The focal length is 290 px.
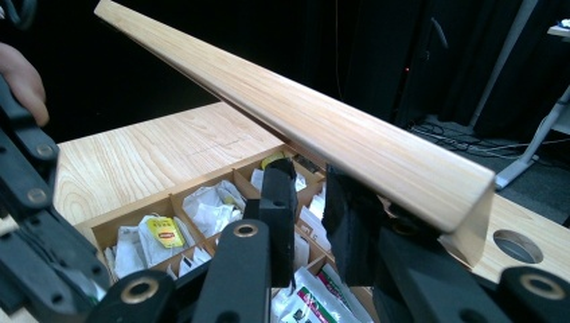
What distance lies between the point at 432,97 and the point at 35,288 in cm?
212.6

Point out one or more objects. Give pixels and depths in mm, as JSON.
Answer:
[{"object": "yellow-tagged tea bag", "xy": [166, 233], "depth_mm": 251}]

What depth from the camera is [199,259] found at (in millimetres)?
218

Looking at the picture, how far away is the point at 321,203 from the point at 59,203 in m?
0.325

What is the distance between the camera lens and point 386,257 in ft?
0.225

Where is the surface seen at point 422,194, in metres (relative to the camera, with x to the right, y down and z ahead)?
(0.029, 0.007, 0.061)

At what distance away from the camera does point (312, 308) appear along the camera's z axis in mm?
191

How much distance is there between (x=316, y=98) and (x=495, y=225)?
391mm

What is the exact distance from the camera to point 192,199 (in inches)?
11.12

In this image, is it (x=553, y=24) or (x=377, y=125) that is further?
(x=553, y=24)

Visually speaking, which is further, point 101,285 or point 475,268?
point 475,268

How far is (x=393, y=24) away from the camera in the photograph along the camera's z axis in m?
1.454

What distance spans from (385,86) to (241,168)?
1499 mm

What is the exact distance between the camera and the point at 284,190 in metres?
0.085

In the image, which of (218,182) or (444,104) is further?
(444,104)

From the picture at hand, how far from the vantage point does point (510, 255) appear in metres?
0.331

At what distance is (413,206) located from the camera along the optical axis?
6.1cm

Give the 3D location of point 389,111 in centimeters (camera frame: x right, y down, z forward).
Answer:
(60.1, -29.3, 166.1)
